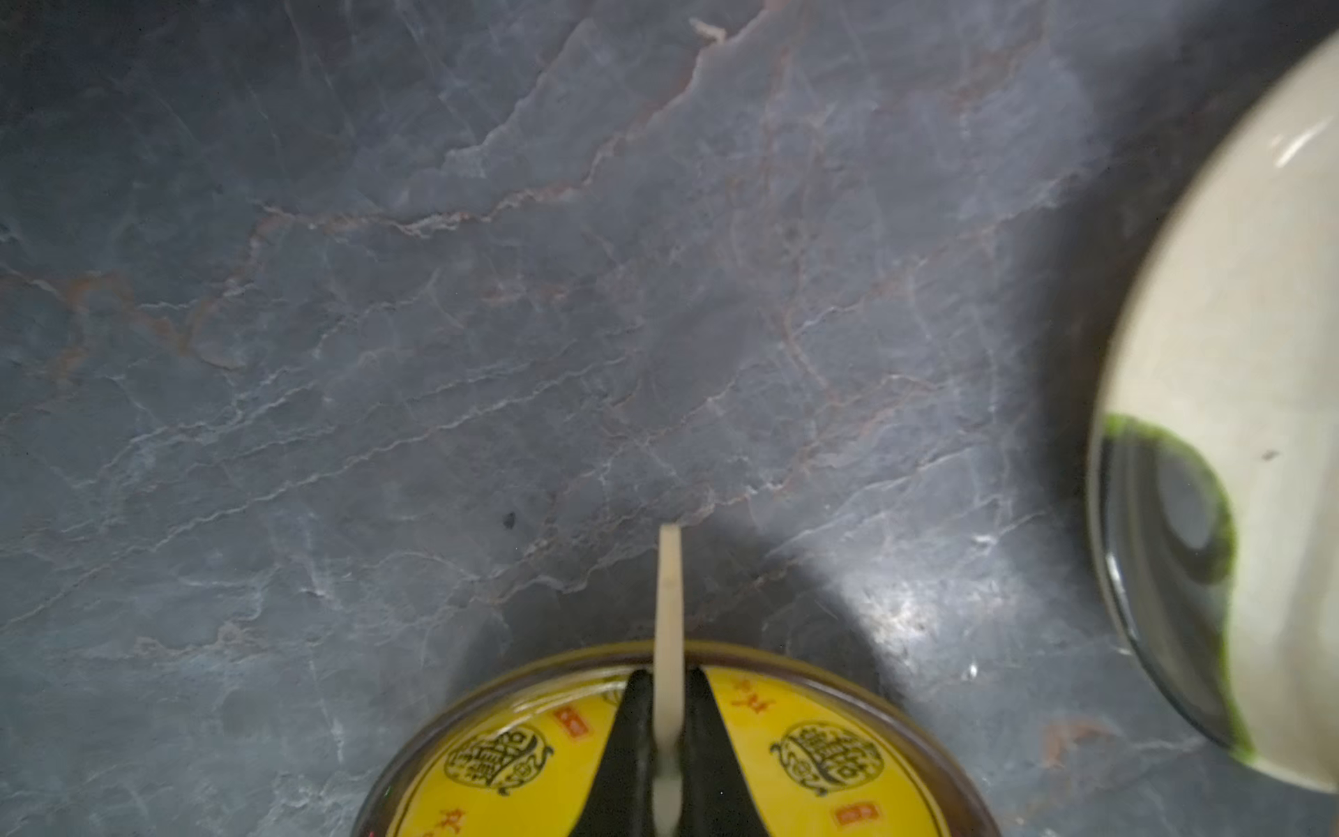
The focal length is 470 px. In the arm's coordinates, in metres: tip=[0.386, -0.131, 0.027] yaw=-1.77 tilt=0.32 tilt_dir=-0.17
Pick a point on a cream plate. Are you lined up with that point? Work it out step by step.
Cream plate: pixel (1215, 434)
Spot straight below the gripper: (666, 629)
Gap right in the picture ≈ 0.117 m
Gap up in the picture ≈ 0.046 m
Picture right, in the arm's axes = (cos(yaw), sin(yaw)) = (cos(-1.77), sin(-1.77)) = (-0.198, -0.980)
Picture up, in the arm's axes = (-sin(yaw), cos(yaw)) = (0.980, -0.198)
Move = gap right · picture right + gap up · picture up = 0.117 · (-0.198, -0.980) + 0.046 · (0.980, -0.198) = (0.022, -0.124) m
Goal = tip + move = (0.386, -0.131) + (0.022, -0.124) = (0.408, -0.255) m
Length of the move = √(0.022² + (-0.124)²) = 0.126 m
Lined up (within 0.02 m)? 0.126 ≥ 0.02, so no
